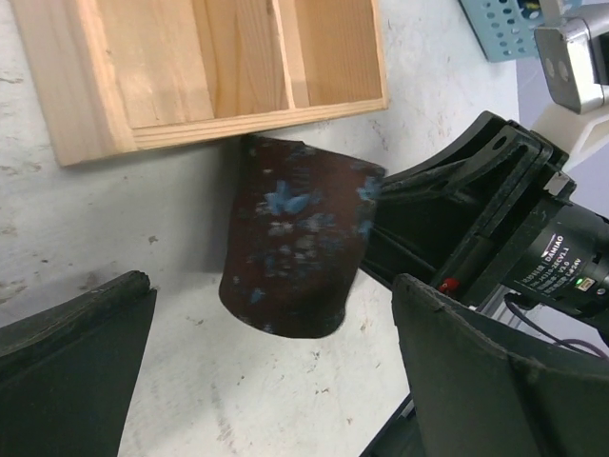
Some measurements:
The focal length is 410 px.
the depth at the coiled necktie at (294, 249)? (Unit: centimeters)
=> 15.3 cm.
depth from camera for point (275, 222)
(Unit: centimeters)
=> 15.4 cm.
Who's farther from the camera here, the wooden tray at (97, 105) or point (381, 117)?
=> Point (381, 117).
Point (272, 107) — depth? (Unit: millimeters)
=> 178 mm.
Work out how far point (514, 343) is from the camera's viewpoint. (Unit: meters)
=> 0.085 m.
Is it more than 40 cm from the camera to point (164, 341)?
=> No.
